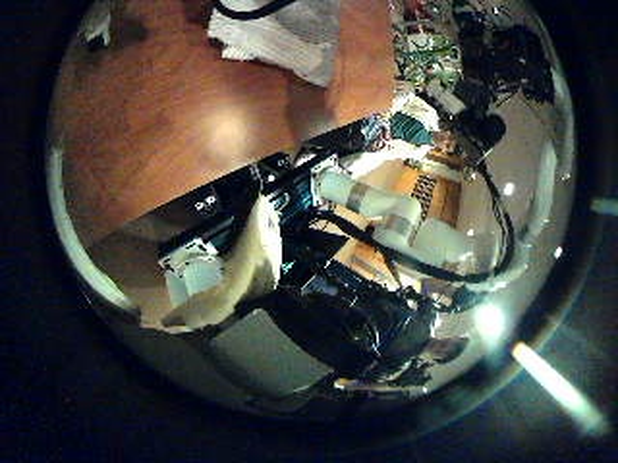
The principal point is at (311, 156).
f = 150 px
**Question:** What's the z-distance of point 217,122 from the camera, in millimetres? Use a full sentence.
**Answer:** From the viewpoint of this photo, point 217,122 is 187 mm away.

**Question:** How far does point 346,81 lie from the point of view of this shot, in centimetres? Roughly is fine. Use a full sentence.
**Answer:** The camera sees point 346,81 at a depth of 37 cm.

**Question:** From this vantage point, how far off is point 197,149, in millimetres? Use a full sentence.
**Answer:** Point 197,149 is at a depth of 175 mm.

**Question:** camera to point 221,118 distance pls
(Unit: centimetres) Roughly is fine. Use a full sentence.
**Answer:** The distance between the lens and point 221,118 is 19 cm.

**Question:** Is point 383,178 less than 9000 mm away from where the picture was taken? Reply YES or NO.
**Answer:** YES.

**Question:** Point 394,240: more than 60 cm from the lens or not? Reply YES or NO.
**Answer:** NO.

